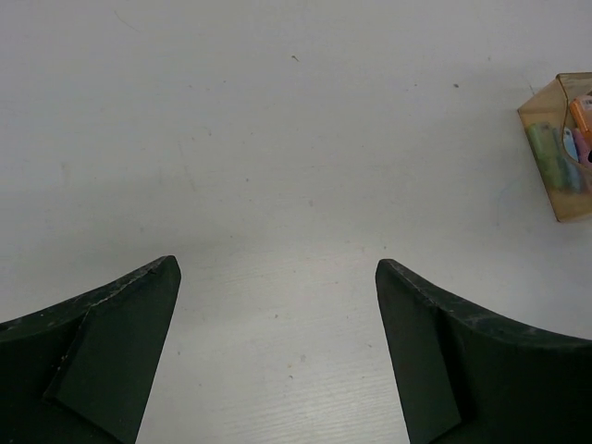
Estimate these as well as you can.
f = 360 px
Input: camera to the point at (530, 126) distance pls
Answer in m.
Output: 0.446
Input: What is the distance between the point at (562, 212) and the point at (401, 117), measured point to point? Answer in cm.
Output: 21.9
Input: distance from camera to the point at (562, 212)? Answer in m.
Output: 0.421
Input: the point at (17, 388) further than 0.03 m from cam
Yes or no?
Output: yes
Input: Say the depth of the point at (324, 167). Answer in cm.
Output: 39.0
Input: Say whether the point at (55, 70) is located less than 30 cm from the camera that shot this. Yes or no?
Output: no
